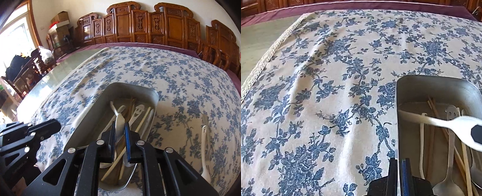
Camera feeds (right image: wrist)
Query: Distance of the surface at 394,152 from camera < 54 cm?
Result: Yep
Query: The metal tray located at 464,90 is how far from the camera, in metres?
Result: Depth: 0.247 m.
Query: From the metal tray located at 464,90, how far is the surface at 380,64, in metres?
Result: The distance is about 0.175 m.
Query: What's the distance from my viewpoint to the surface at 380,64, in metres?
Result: Looks like 0.369 m.
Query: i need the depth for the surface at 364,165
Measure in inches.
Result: 8.6 in.
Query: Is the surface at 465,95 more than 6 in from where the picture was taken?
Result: Yep
